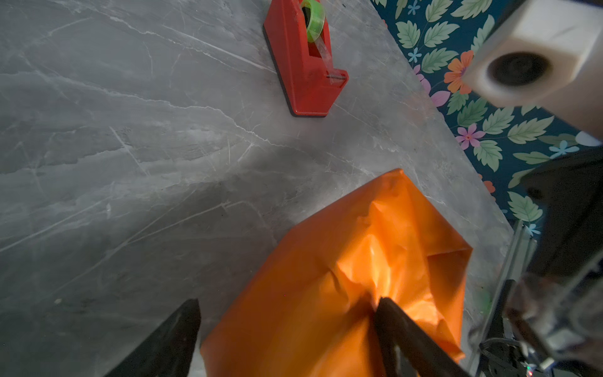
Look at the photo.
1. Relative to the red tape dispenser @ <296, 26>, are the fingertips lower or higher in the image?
lower
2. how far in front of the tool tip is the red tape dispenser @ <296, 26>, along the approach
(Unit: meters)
around 0.225 m
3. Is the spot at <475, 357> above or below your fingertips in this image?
below
